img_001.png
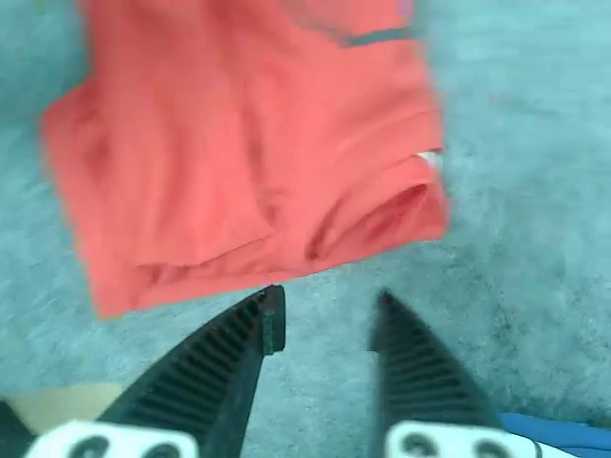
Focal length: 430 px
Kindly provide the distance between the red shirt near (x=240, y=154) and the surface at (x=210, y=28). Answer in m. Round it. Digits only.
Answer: 0.06
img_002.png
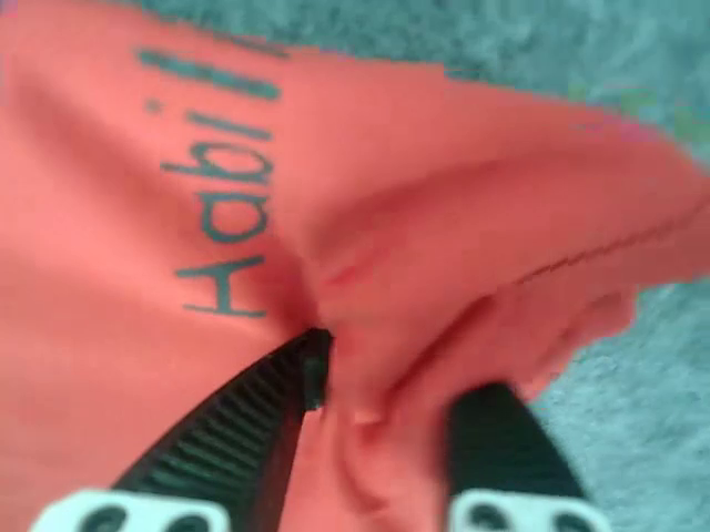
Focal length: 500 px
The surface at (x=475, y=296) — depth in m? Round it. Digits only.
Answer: 0.11
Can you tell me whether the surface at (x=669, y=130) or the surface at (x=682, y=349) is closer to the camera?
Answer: surface at (x=669, y=130)
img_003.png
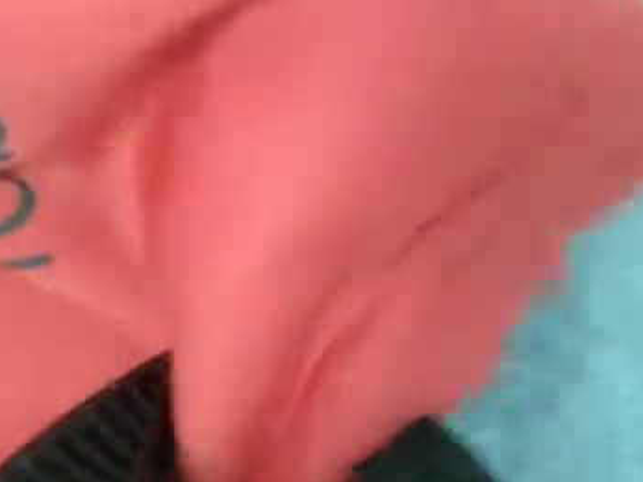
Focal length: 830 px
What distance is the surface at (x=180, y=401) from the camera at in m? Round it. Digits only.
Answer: 0.12
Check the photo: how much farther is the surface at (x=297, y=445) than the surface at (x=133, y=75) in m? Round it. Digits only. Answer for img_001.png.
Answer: 0.06
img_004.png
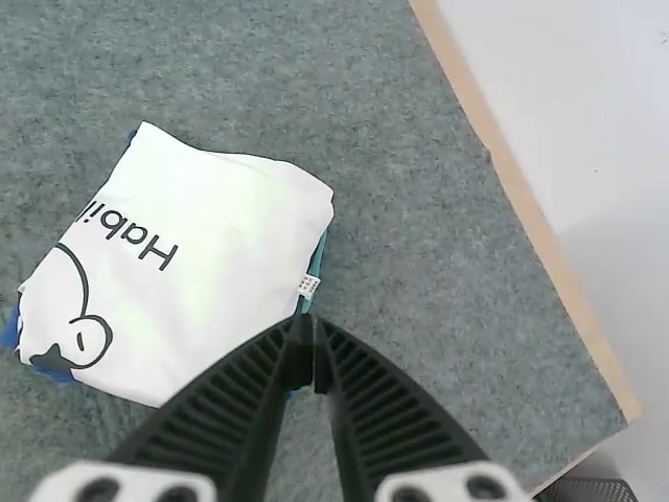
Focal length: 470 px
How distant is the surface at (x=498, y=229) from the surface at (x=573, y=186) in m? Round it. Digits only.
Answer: 0.09
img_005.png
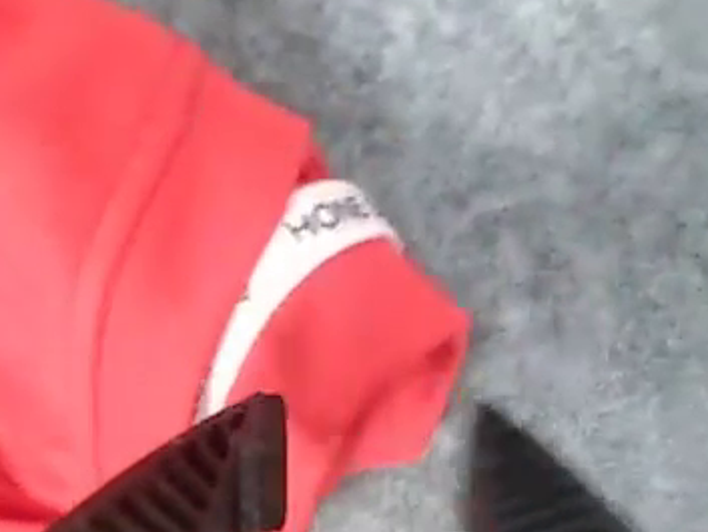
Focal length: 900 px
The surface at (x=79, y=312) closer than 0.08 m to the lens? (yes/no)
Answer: no
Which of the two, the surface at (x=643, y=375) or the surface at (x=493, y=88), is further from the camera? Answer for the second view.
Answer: surface at (x=643, y=375)
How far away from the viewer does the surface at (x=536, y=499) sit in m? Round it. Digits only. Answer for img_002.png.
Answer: 0.08
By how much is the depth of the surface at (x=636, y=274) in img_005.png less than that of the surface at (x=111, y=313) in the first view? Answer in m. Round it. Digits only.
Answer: 0.07
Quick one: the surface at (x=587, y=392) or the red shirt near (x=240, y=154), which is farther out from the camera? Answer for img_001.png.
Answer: surface at (x=587, y=392)
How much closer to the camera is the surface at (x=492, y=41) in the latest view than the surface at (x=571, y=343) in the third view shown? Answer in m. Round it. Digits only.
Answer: 0.05
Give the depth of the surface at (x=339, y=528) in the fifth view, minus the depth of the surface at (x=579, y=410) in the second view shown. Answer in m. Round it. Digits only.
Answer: 0.04
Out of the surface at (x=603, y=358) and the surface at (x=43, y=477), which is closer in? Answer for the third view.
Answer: surface at (x=43, y=477)
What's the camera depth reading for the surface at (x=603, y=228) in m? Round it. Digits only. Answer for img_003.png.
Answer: 0.18
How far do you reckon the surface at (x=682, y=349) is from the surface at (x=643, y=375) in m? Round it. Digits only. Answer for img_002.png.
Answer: 0.01
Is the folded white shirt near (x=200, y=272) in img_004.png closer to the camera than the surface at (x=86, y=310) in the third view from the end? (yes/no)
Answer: no
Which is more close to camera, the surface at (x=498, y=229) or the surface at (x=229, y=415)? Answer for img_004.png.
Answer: surface at (x=229, y=415)
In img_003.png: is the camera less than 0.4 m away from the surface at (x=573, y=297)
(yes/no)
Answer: yes
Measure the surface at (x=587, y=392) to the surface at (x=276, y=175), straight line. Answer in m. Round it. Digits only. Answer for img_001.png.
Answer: 0.24
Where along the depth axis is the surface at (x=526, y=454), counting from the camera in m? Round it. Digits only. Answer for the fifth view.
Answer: 0.12
